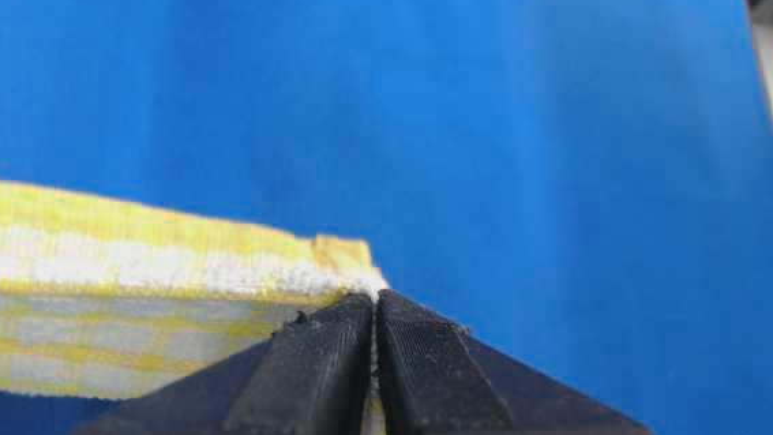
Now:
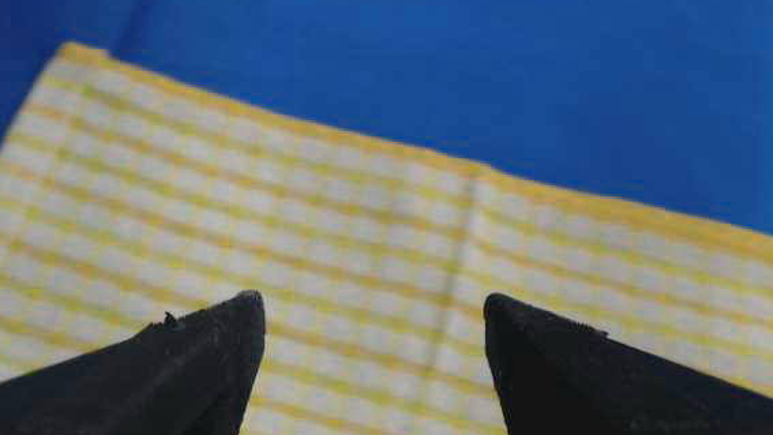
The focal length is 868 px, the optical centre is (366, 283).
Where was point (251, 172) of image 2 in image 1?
out of view
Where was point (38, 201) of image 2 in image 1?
out of view
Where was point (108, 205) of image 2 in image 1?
out of view
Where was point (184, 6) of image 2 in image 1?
out of view
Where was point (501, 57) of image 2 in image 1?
out of view
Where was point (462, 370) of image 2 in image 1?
out of view
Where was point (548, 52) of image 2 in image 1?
out of view
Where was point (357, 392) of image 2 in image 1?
out of view
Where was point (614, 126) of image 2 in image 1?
out of view
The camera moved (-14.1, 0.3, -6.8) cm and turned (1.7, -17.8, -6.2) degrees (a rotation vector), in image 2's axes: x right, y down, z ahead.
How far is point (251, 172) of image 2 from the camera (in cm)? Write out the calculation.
Match in image 1: out of view, so can't triangulate
Estimated depth ≈ 32.3 cm
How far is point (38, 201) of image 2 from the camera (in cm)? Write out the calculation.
Match in image 1: out of view, so can't triangulate
Estimated depth ≈ 30.5 cm
